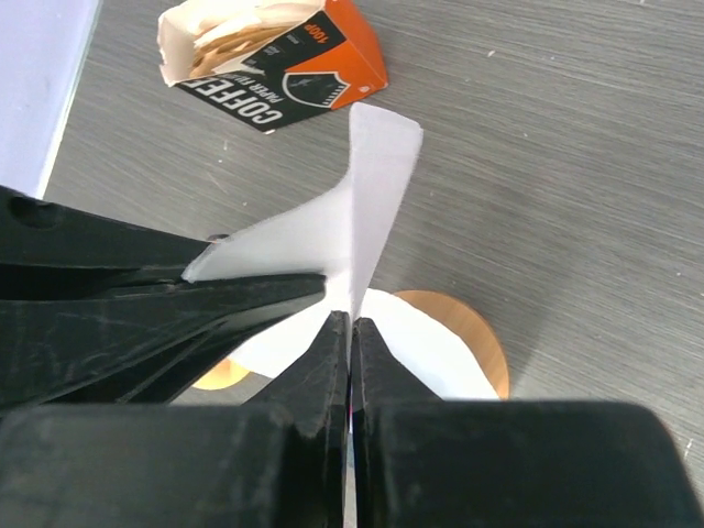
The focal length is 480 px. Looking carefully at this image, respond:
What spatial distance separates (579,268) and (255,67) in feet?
0.94

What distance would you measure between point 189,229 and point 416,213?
251mm

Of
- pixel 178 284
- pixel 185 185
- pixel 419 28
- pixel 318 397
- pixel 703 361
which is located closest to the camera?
pixel 318 397

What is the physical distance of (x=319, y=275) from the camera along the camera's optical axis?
14.7 centimetres

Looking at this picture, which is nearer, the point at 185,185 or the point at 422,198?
the point at 422,198

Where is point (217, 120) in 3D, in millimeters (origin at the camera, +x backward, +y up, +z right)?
(-503, 151, -141)

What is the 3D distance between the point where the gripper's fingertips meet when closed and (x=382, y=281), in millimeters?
280

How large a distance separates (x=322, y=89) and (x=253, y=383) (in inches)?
11.25

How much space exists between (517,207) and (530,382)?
141 millimetres

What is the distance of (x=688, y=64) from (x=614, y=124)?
0.203 feet

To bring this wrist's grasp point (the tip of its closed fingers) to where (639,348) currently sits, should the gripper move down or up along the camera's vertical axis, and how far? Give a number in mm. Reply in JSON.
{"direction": "down", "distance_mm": 43}

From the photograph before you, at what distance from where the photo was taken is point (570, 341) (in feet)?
1.20

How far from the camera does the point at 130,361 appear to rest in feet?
0.33

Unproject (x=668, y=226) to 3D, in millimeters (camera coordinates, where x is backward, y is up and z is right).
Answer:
(-342, 28, 232)

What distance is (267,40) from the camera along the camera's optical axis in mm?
326

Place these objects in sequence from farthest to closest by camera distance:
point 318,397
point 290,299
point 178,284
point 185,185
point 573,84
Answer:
point 185,185 → point 573,84 → point 290,299 → point 178,284 → point 318,397

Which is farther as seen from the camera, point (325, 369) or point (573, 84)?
point (573, 84)

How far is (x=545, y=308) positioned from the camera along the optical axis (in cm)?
37.4

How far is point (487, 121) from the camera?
394mm

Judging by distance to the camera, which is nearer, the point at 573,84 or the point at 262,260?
the point at 262,260

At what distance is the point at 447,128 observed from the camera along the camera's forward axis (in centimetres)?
40.7

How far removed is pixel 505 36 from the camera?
0.39m

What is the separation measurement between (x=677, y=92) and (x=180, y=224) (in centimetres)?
46.6

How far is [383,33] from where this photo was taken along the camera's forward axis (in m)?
0.43

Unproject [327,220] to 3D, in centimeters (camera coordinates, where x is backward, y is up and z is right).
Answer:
(-13.8, 1.3, -0.7)

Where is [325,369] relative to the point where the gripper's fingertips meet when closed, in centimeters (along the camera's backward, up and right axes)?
(5.1, -0.2, -0.5)

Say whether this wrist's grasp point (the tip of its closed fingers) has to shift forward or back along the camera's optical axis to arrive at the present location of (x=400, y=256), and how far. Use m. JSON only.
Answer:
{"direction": "forward", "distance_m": 0.272}
